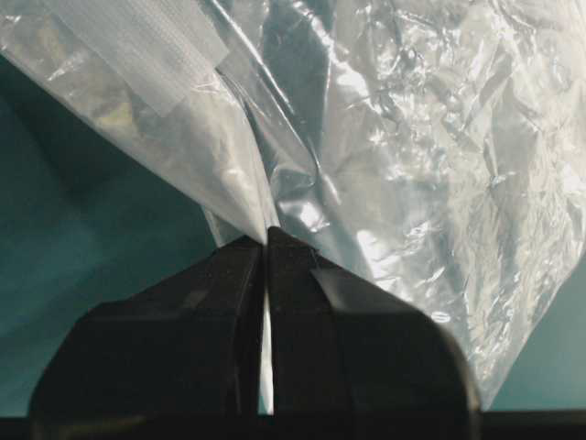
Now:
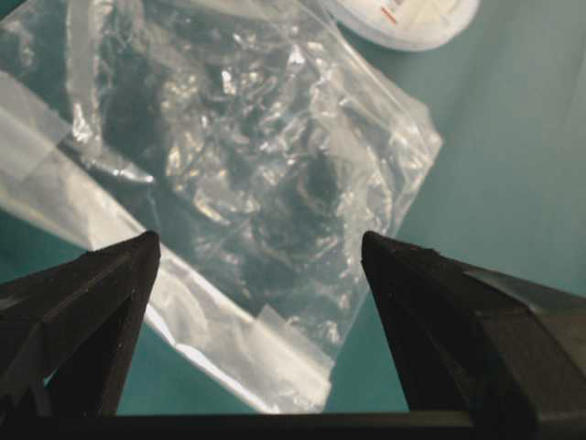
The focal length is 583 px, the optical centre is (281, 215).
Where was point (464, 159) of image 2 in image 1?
out of view
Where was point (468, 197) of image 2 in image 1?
out of view
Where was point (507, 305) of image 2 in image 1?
on the gripper
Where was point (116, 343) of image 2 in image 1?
on the gripper
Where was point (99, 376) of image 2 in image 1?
on the gripper
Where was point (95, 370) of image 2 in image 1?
on the gripper
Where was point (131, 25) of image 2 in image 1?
out of view
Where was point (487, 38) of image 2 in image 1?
out of view
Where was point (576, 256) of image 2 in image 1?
out of view
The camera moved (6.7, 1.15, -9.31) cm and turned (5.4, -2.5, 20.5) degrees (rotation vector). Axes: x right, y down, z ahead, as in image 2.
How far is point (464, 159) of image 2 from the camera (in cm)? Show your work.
Match in image 1: out of view, so can't triangulate
Depth: about 37.3 cm
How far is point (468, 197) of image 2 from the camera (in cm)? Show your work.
Match in image 1: out of view, so can't triangulate
Depth: about 36.6 cm
